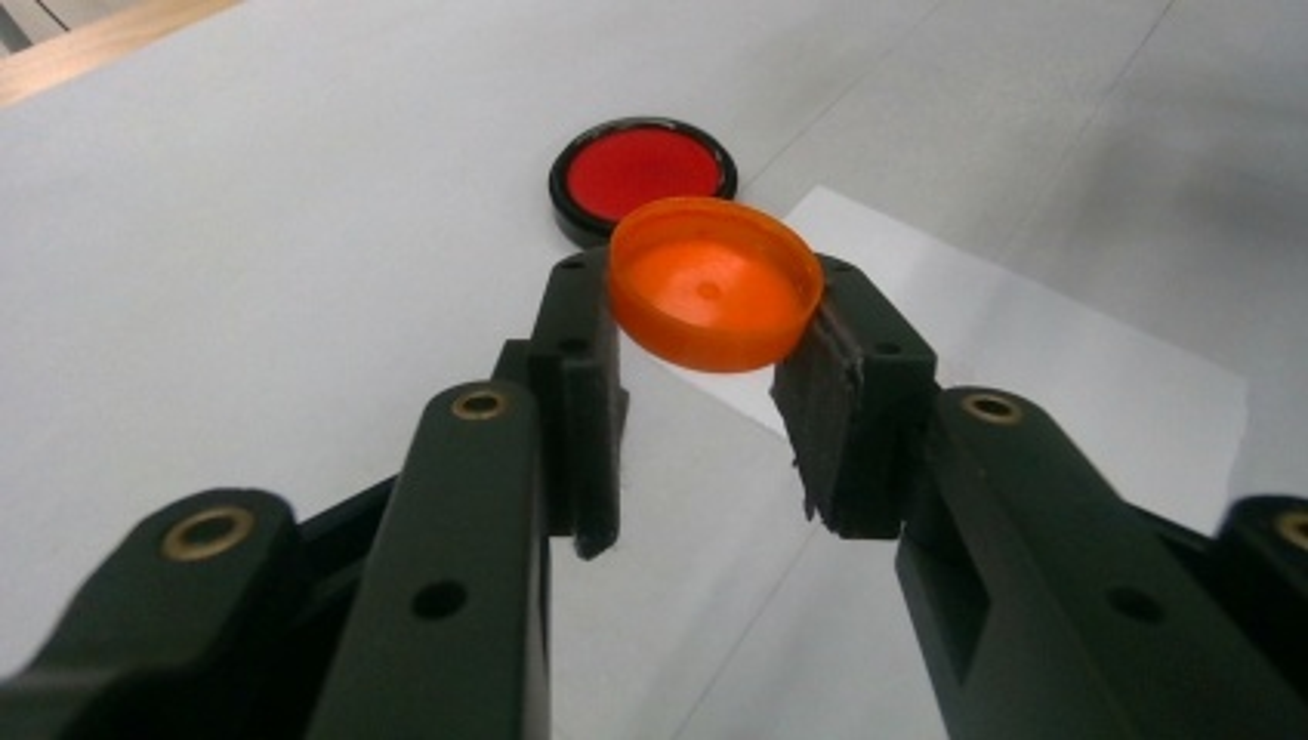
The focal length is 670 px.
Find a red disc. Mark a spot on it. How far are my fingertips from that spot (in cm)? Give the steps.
Where the fingertips would meet: pixel (683, 341), depth ≈ 10.8 cm
Red disc: pixel (643, 174), depth ≈ 24.5 cm
Forward = object depth - fingertip depth = 24.5 - 10.8 = 13.7 cm
Right of the fingertips ≈ -0.9 cm
Down from the fingertips ≈ -6.7 cm
Straight-line distance = √(forward² + right² + down²) = √(13.7² + (-0.9)² + (-6.7)²) = 15.3 cm
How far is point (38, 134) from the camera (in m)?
0.287
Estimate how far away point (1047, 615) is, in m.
0.051
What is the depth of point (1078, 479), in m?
0.064
